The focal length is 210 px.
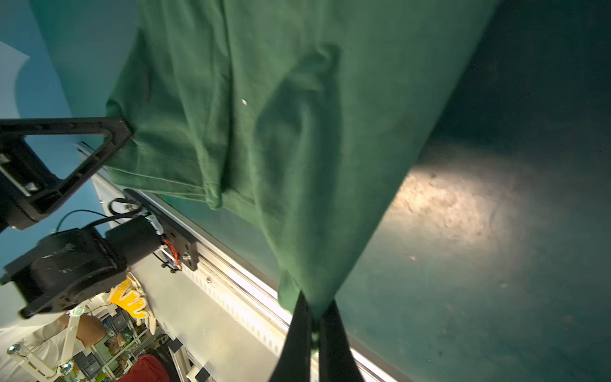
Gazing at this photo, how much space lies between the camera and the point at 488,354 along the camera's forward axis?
0.472ft

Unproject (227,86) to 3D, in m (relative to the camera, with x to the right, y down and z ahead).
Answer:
(-0.058, -0.063, 0.156)

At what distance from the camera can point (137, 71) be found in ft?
0.554

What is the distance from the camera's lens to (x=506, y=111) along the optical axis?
9.8 centimetres

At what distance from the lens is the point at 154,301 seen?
0.618 metres

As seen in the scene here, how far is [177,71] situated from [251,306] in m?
0.285

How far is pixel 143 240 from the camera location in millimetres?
333

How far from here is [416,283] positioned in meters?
0.153

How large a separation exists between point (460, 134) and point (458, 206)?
0.127 feet

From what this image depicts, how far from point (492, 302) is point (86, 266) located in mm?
403

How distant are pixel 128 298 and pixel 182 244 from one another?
1.643 ft

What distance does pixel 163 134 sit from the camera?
172 millimetres

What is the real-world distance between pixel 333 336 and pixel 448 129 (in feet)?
0.346

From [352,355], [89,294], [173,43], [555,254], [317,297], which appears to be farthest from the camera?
[89,294]

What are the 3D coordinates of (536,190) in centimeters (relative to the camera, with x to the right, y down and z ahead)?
(10.9, 0.5, 10.2)

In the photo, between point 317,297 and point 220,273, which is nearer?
point 317,297

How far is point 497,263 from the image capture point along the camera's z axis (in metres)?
0.121

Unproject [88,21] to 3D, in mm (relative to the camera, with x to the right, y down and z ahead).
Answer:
(-268, -180, 262)

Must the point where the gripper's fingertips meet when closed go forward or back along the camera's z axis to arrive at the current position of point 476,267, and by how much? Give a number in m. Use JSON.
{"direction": "forward", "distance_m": 0.033}

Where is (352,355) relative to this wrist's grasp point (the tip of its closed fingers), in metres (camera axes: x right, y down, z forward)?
(0.014, -0.004, -0.035)

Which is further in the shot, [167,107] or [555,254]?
[167,107]

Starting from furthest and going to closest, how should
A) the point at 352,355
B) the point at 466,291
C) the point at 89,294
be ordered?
the point at 89,294
the point at 466,291
the point at 352,355

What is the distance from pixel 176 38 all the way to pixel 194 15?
0.079 feet

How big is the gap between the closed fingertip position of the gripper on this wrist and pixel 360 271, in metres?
0.095

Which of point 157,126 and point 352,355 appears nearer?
point 352,355

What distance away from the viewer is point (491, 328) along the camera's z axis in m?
0.136

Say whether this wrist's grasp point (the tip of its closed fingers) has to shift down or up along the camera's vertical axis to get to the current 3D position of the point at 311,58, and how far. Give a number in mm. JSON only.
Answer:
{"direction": "up", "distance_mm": 109}
